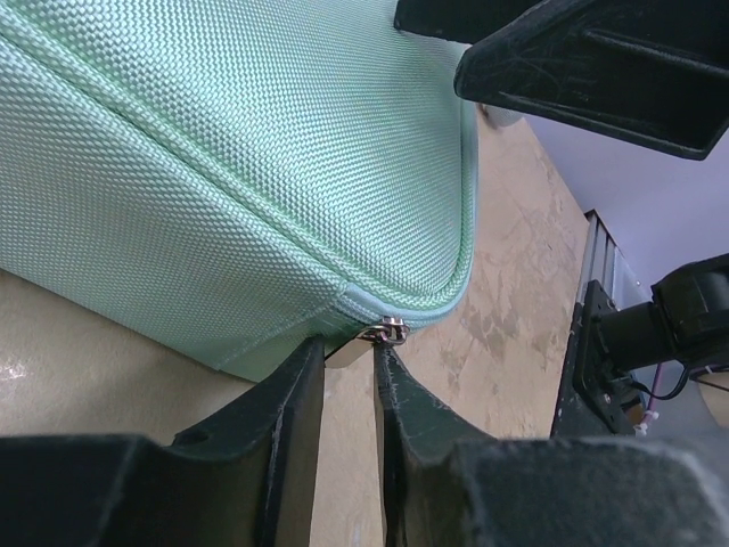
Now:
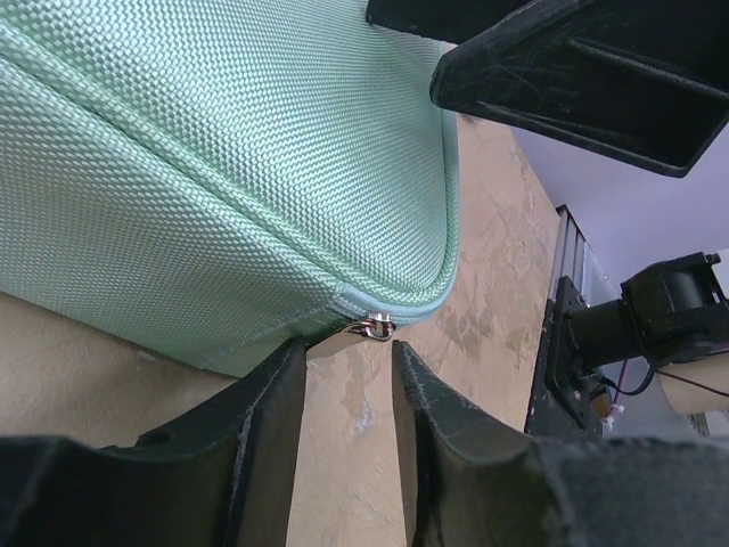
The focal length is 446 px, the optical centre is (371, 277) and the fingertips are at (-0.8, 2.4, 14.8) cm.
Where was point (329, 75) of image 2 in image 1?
[350, 81]
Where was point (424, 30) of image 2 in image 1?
[449, 33]
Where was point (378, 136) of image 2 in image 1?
[396, 138]
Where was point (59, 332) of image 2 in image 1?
[89, 328]
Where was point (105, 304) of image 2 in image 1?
[128, 300]
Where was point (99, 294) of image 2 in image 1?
[123, 290]
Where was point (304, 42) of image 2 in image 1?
[326, 48]
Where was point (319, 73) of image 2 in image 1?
[340, 78]
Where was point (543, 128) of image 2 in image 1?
[563, 116]
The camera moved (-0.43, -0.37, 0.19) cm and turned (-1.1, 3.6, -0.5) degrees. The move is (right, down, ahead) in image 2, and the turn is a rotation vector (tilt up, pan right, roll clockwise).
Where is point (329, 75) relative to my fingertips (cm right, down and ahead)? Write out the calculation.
In image 1: (350, 81)
Lens distortion: small
Corrected for the turn = (350, 81) rotated by (1.1, -3.6, 0.5) degrees = (323, 69)
Parallax in x = 323 - 329 = -6 px, too small to triangulate
Depth ~ 14.4 cm
Right of the camera = (x - centre x) * depth / focal length = (329 - 371) * 14.4 / 446 = -1.4 cm
Down from the camera = (y - centre y) * depth / focal length = (75 - 277) * 14.4 / 446 = -6.5 cm
Offset = (right, down, depth) - fingertips = (-1.4, -6.5, 14.4) - (-0.8, 2.4, 14.8) = (-0.6, -8.9, -0.4) cm
Between the fingers? no
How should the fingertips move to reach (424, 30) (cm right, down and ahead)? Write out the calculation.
In image 1: (449, 33)
Lens distortion: small
Corrected for the turn = (449, 33) rotated by (1.1, -3.6, 0.5) degrees = (423, 25)
Parallax in y = 25 - 30 = -5 px, too small to triangulate
Depth ~ 19.1 cm
Right of the camera = (x - centre x) * depth / focal length = (424 - 371) * 19.1 / 446 = 2.3 cm
Down from the camera = (y - centre y) * depth / focal length = (30 - 277) * 19.1 / 446 = -10.6 cm
Offset = (right, down, depth) - fingertips = (2.3, -10.6, 19.1) - (-0.8, 2.4, 14.8) = (3.1, -13.0, 4.3) cm
Between the fingers? no
